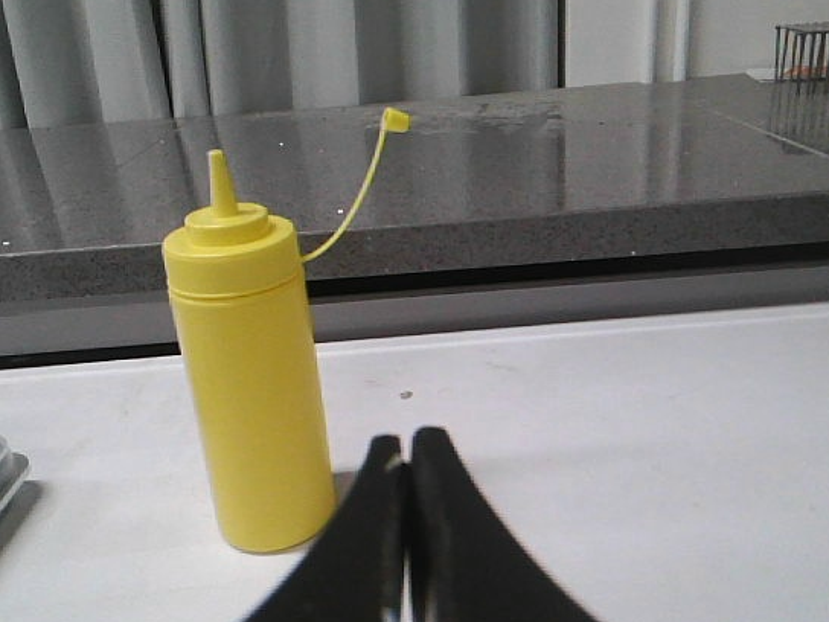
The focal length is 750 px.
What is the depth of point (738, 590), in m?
0.34
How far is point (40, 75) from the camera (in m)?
1.12
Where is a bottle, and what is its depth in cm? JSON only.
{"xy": [235, 273], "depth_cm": 32.5}
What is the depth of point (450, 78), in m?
1.14
